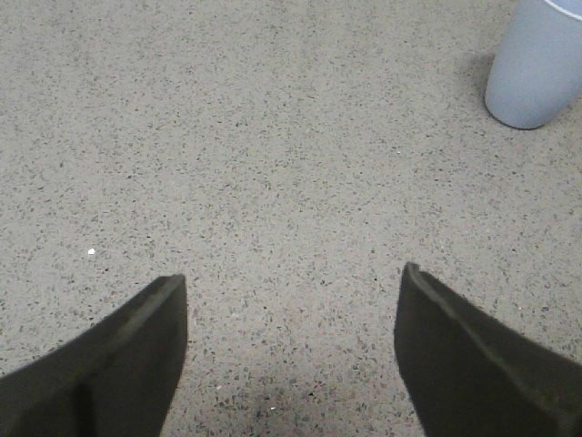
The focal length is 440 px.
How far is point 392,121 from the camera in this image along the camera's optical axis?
0.357 meters

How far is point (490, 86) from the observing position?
358 millimetres

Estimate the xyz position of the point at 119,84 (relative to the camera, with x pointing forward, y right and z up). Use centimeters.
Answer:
(36.0, -13.8, 9.1)

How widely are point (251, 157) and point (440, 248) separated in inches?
5.74

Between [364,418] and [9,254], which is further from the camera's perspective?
[9,254]

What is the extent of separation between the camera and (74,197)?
0.298 m

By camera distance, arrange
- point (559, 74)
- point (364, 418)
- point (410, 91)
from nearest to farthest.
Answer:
1. point (364, 418)
2. point (559, 74)
3. point (410, 91)

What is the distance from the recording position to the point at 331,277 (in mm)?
277

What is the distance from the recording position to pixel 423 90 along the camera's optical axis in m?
0.380

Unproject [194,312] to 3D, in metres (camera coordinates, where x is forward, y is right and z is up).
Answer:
(0.258, -0.056, -0.066)

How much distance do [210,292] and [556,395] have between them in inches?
8.72

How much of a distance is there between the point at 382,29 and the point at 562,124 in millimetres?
178

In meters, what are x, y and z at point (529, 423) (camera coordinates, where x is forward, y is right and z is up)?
(0.065, 0.034, -0.033)

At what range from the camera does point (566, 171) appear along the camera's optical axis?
1.113 feet

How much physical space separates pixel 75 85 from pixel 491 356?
36.7 cm

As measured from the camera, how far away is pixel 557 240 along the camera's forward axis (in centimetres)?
30.4

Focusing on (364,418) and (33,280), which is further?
(33,280)

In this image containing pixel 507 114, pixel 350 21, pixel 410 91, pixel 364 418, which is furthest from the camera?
pixel 350 21

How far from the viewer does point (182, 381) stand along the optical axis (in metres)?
0.236

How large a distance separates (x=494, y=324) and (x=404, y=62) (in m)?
0.353

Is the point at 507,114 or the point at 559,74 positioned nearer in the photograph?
the point at 559,74

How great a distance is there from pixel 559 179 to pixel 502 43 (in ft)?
0.361

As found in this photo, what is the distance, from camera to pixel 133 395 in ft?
0.271
